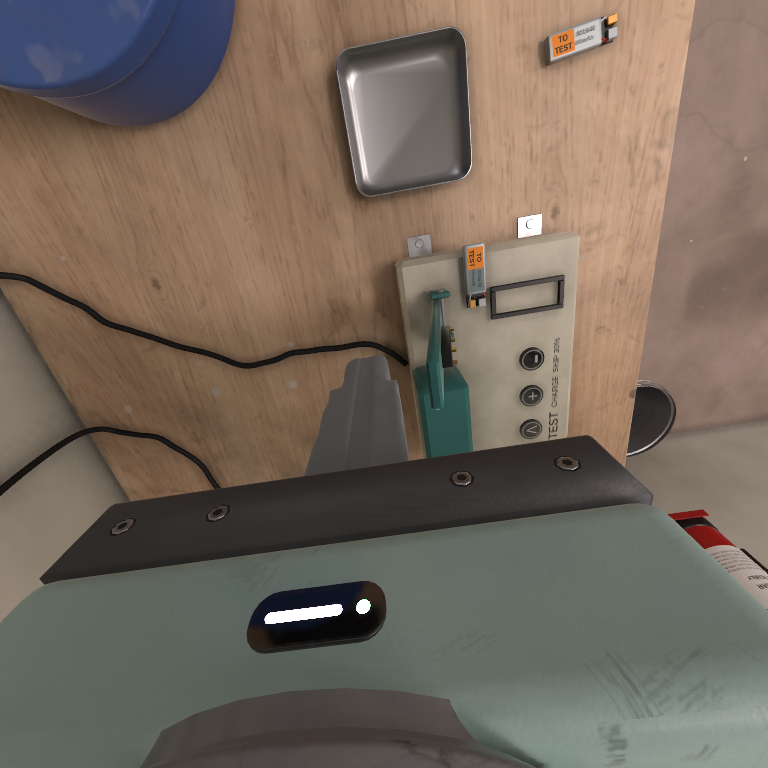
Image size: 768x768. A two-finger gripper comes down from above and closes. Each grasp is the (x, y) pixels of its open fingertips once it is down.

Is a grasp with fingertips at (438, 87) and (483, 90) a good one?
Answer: Yes

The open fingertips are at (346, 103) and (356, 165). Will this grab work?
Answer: No

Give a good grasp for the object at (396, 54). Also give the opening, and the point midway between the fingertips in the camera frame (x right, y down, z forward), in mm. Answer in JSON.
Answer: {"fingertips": [[443, 116], [479, 109]], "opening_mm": 29, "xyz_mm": [61, -215, 269]}

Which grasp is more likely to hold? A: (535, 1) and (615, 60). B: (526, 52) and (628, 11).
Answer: B

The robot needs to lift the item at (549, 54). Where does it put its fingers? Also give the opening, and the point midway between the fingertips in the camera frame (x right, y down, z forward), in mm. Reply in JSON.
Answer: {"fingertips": [[576, 7], [579, 74]], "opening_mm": 39, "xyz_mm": [146, -257, 254]}

